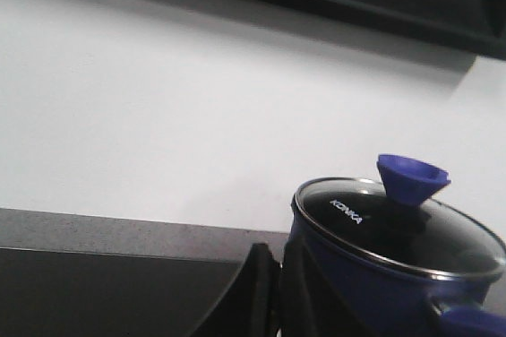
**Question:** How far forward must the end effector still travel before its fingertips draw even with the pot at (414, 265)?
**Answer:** 14 centimetres

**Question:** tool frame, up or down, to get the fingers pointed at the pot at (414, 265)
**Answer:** down

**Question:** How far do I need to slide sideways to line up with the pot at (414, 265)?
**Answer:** right 9 centimetres

